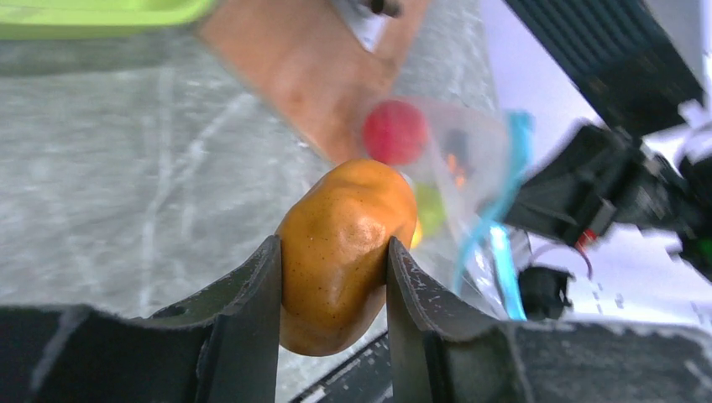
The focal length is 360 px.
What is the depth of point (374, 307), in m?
0.146
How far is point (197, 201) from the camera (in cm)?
31.9
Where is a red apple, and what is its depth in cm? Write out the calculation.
Pixel: (395, 133)
Edge pixels: (365, 120), (426, 144)
Span in the image = √((426 - 365)² + (144 - 120)²) = 66 px
Physical span ≈ 7.9 cm
Distance = focal length × physical span / span in the image = 360 × 7.9 / 66 = 43.1 cm
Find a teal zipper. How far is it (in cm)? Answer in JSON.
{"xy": [504, 197], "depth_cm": 31.4}
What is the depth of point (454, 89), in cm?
68.2
